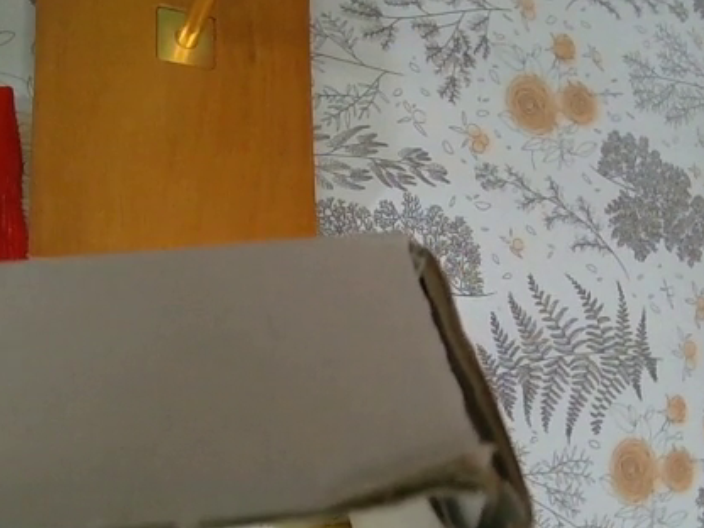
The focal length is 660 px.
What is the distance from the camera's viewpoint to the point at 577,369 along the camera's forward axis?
390mm

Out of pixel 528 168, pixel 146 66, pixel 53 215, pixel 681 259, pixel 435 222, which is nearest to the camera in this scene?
pixel 53 215

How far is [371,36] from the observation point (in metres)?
0.375

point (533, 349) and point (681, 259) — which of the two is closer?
point (533, 349)

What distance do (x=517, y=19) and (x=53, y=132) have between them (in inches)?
11.35

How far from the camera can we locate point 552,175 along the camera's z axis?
41.2 centimetres

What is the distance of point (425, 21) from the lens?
15.46 inches

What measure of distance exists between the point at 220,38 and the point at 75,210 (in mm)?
106

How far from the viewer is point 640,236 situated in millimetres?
436

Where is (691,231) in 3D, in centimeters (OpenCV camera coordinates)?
(24.4, -2.4, 45.9)

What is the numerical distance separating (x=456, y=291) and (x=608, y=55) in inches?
8.74

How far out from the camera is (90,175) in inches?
11.09

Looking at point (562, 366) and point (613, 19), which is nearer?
point (562, 366)

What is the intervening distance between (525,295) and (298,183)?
0.505 ft

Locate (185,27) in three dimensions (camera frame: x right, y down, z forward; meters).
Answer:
(-0.073, -0.104, 0.306)

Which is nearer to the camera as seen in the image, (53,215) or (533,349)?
(53,215)

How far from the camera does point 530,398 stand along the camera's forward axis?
1.218 feet

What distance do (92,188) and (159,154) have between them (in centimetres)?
3.2

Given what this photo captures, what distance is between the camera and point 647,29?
48.0cm

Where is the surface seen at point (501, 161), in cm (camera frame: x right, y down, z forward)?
(9.0, -6.1, 39.7)

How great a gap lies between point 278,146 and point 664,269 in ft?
0.928

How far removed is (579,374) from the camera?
39.0 centimetres

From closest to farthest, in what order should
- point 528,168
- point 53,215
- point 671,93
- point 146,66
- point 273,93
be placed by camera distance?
point 53,215 < point 146,66 < point 273,93 < point 528,168 < point 671,93
